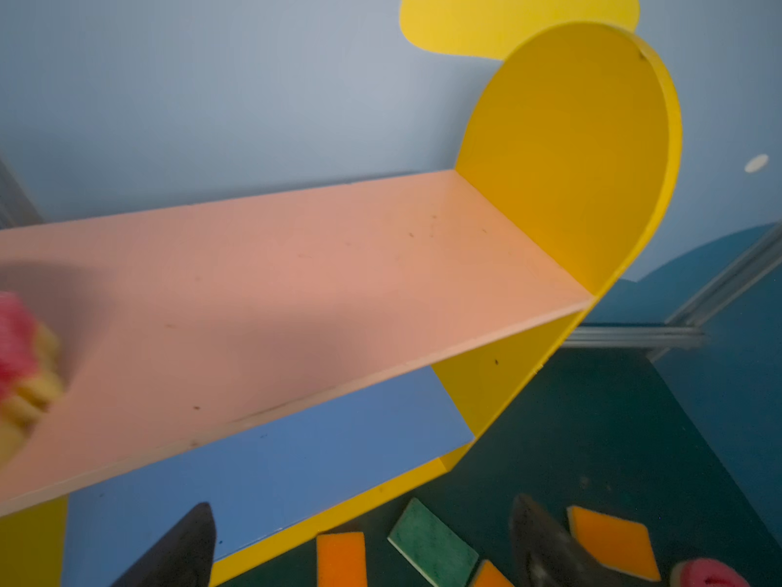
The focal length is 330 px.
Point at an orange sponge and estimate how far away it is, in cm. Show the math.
Position in the image: (342, 559)
Endpoints: (317, 560), (365, 559)
Apparent span = √((365 - 317)² + (560 - 559)²) = 48 px
Physical span ≈ 6.8 cm
Depth = focal length · physical span / apparent span = 330 · 6.8 / 48 = 46.8 cm
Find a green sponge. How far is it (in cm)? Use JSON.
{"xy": [421, 536], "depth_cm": 49.3}
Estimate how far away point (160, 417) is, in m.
0.168
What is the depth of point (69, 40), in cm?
32.7
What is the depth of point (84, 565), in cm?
33.6
